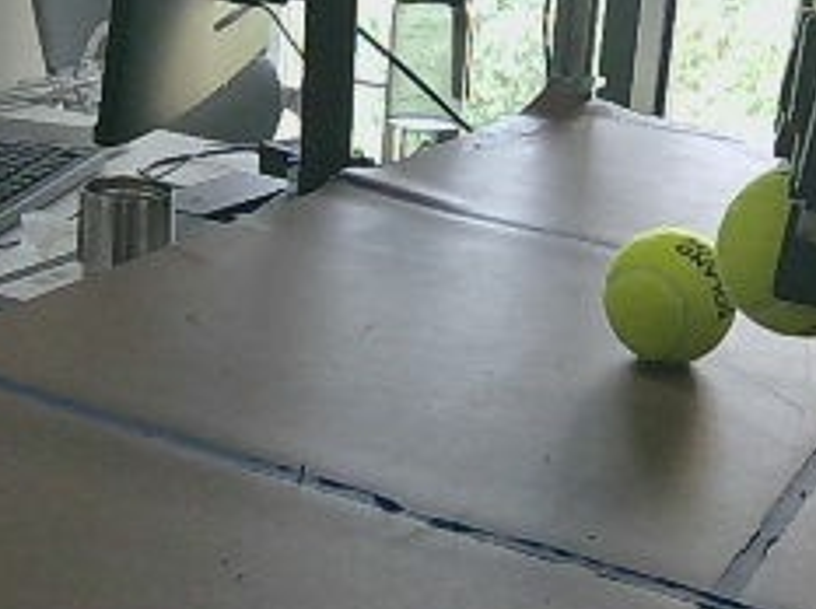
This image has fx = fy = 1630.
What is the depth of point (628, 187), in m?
1.18
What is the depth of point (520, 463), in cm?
69.5
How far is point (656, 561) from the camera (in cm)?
61.6
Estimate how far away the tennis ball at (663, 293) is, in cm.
80.9
